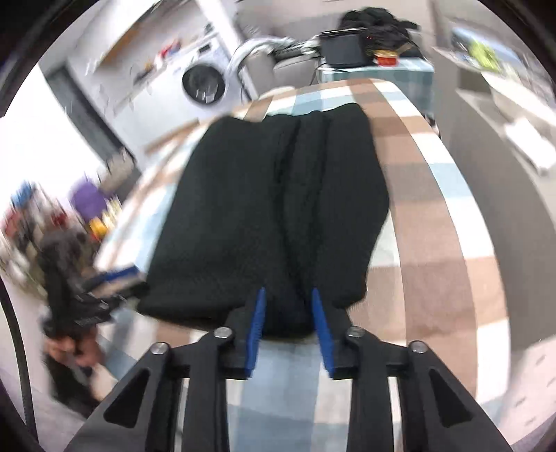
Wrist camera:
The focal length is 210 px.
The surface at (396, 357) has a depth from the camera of 0.066 metres.
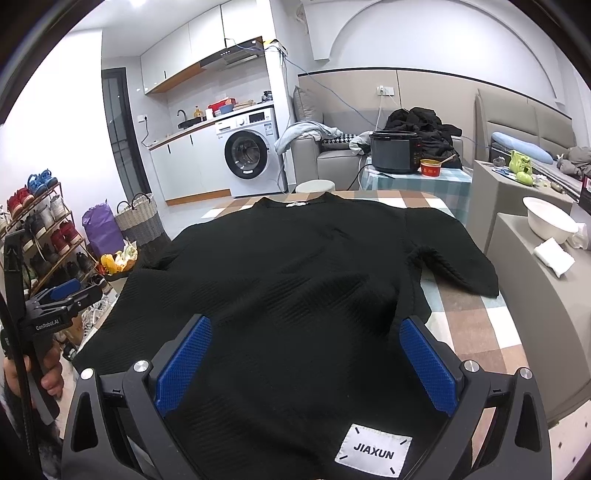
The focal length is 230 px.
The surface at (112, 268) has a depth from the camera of 0.803 metres.
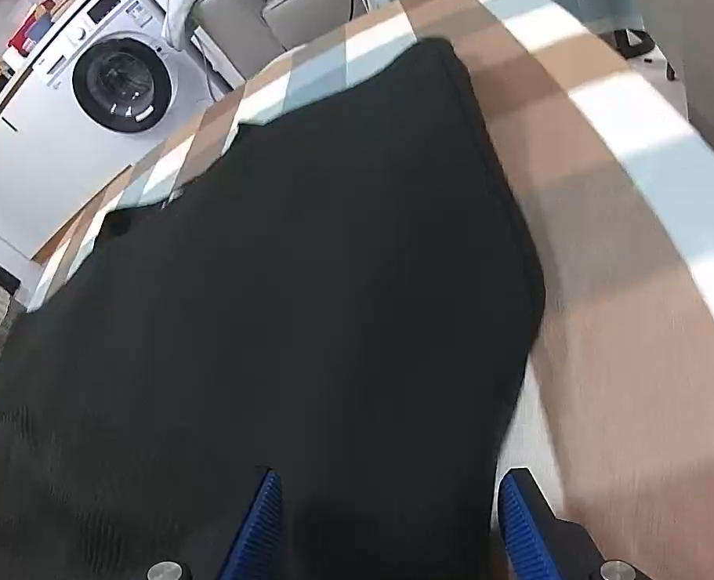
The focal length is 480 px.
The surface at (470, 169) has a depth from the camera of 0.219 metres.
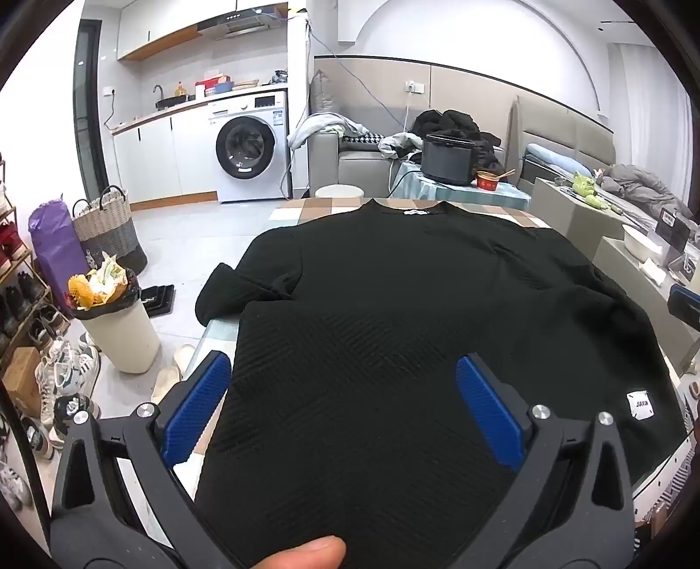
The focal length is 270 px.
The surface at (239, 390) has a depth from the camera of 0.232 metres.
